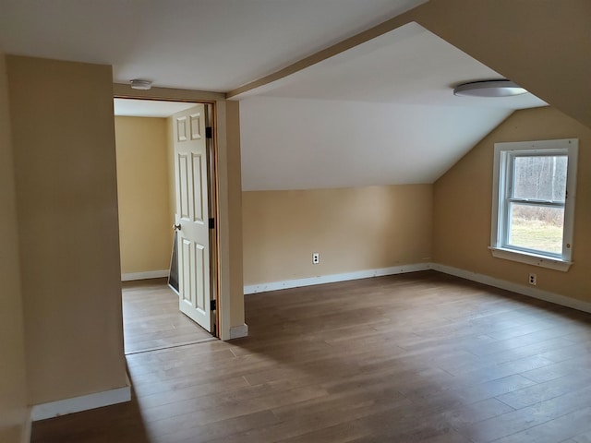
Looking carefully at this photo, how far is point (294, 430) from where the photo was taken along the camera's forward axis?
8.63ft

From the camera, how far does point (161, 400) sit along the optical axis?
2992 mm

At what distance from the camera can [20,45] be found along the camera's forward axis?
7.68 ft

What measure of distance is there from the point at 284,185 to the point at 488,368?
295 cm

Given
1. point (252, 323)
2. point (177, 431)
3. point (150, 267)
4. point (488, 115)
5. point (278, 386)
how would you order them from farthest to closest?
point (150, 267) → point (488, 115) → point (252, 323) → point (278, 386) → point (177, 431)

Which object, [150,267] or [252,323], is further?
[150,267]

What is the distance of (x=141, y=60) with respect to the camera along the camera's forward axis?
8.80ft

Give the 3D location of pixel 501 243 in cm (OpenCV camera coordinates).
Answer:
(248, 26, 559)

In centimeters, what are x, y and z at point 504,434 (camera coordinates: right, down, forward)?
(116, 118, 257)

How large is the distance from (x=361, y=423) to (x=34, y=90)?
2.67 meters

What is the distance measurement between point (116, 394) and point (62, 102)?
5.99 ft

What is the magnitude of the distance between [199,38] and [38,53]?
1.00 m

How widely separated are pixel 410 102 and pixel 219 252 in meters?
2.34

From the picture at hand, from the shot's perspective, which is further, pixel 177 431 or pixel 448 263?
pixel 448 263

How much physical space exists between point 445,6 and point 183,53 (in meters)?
1.46

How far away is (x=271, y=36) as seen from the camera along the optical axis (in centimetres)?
220

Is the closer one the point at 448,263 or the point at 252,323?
the point at 252,323

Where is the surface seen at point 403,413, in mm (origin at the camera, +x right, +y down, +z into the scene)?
(648, 1160, 2801)

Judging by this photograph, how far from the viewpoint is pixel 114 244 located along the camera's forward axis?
9.53 ft

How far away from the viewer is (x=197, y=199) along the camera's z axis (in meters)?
4.18

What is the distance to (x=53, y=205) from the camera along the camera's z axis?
107 inches

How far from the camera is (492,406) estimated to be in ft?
9.40

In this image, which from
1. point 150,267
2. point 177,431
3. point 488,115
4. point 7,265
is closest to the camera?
point 7,265
